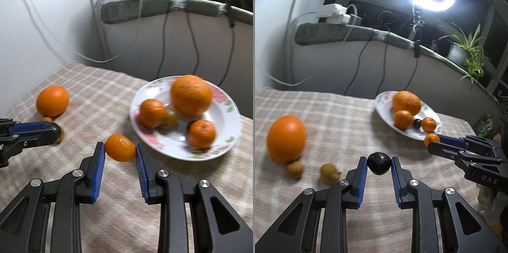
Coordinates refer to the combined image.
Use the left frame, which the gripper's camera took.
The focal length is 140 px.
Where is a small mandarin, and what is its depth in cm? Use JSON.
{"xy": [120, 151], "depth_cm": 11.1}
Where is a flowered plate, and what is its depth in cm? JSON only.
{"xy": [228, 127], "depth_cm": 15.6}
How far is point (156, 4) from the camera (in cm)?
28.7
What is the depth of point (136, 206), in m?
0.13
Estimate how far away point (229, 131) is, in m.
0.15
